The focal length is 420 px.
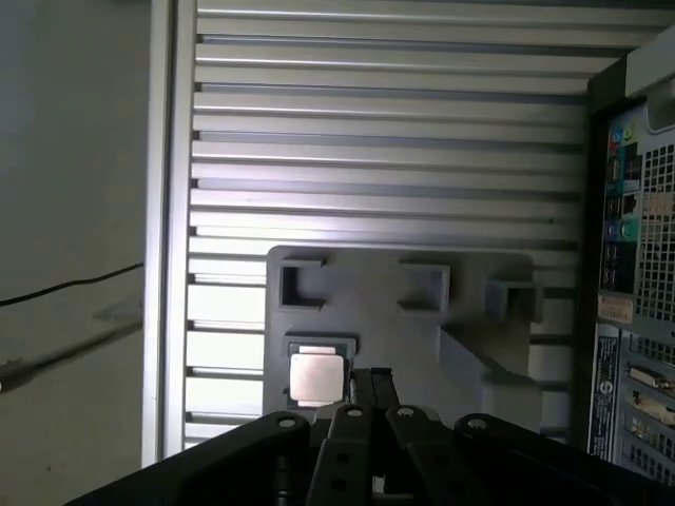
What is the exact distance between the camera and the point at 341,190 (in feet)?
1.131

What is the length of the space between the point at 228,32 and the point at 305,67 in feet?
0.232

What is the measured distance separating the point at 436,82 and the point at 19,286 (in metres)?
1.331

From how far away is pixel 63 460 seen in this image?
122.5cm

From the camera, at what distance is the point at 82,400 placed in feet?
3.965

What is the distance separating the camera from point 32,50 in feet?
3.836

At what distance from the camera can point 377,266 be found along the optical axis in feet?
1.112

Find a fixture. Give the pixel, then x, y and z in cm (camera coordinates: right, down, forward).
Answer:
[369,316], at (2.5, 4.8, 34.0)

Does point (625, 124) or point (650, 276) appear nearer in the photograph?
point (650, 276)

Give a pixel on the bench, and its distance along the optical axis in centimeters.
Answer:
(369, 158), 34.3 centimeters

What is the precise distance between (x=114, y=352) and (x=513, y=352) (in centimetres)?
118.2

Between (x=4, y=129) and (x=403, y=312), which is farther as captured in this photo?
(x=4, y=129)

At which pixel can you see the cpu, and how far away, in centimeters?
(317, 378), 32.8 centimeters

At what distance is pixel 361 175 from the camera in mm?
344

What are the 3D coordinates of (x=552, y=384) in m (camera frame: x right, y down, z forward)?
(0.179, 0.106, 0.346)

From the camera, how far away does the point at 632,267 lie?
28.9 cm

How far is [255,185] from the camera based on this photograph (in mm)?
346

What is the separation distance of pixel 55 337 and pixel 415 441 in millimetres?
1397

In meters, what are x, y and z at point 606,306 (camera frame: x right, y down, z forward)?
(0.203, 0.036, 0.313)

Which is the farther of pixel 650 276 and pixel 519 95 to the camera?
pixel 519 95
